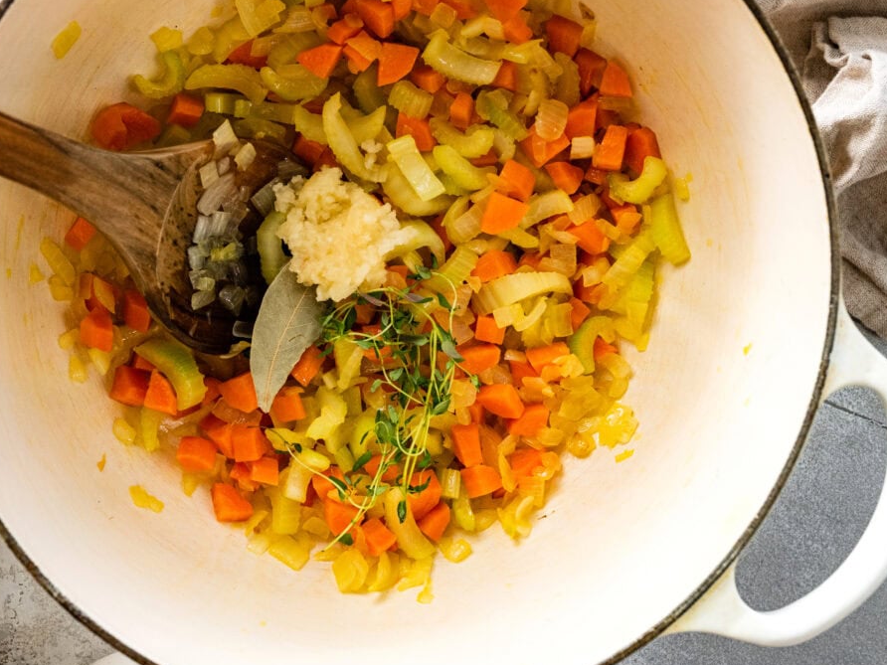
The width across the chopped celery at (668, 231) works out to 9 mm.
Between the bay leaf at (283, 332) and the chopped celery at (668, 231), the distance is 121 mm.
The estimated width of the bay leaf is 19 mm.
